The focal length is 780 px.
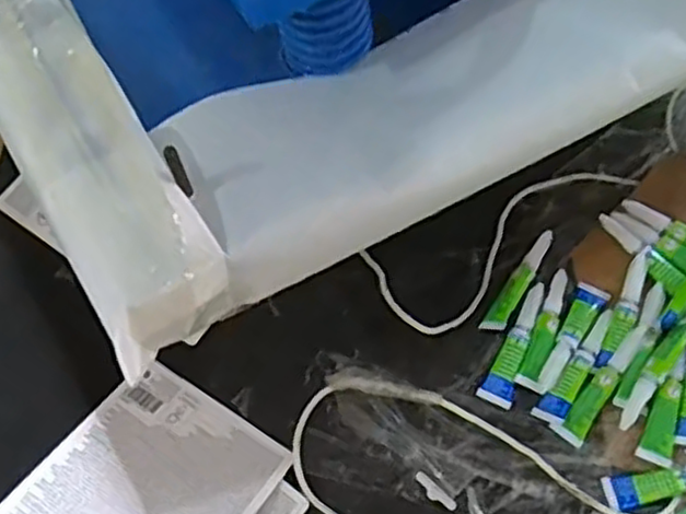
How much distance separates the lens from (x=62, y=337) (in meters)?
0.491

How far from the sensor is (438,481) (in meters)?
0.449

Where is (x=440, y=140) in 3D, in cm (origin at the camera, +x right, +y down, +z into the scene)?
(4.7, -5.6, 37.4)

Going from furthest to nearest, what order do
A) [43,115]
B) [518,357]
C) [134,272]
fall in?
[518,357]
[43,115]
[134,272]

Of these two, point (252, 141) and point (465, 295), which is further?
point (465, 295)

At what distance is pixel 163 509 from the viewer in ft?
1.414

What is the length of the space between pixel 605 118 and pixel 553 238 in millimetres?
132

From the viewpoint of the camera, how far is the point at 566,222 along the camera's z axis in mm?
521

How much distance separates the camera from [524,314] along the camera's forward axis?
1.593 feet

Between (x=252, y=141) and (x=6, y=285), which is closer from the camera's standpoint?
(x=252, y=141)

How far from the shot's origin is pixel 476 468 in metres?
0.451

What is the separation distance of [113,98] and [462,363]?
0.260m

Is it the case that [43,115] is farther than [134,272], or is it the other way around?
[43,115]

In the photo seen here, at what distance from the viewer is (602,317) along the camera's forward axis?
482 mm

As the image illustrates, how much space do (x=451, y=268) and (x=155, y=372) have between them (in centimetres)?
20.2

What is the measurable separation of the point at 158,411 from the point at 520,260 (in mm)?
248

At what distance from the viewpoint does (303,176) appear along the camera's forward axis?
14.16 inches

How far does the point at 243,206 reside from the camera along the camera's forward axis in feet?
1.156

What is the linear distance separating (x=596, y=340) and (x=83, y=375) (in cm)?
31.2

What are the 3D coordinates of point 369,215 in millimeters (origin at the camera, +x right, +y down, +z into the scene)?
(13, -20, 371)

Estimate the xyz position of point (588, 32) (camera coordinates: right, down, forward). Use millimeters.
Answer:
(122, -112, 387)

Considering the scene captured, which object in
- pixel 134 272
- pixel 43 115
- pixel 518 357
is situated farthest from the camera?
pixel 518 357

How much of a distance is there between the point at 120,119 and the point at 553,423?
295 millimetres
